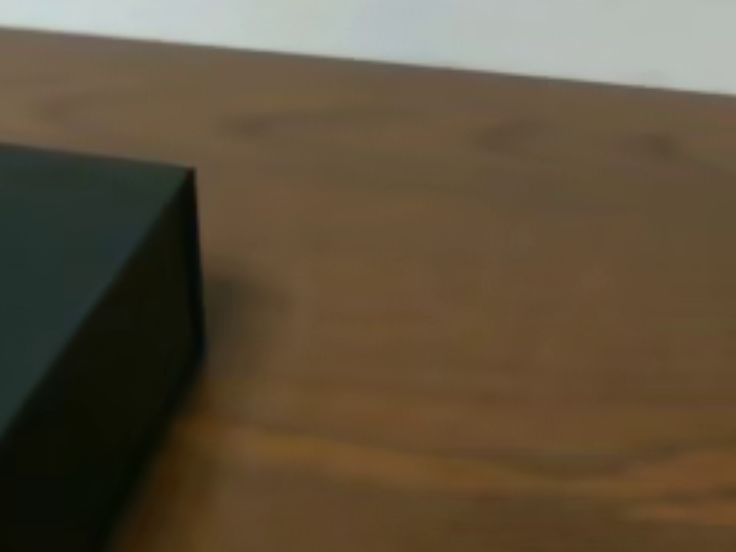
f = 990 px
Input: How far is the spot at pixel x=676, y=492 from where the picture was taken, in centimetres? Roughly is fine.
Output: 33
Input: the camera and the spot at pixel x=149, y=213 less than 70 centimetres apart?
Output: yes
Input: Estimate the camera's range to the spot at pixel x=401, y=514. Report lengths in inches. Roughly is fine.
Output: 13
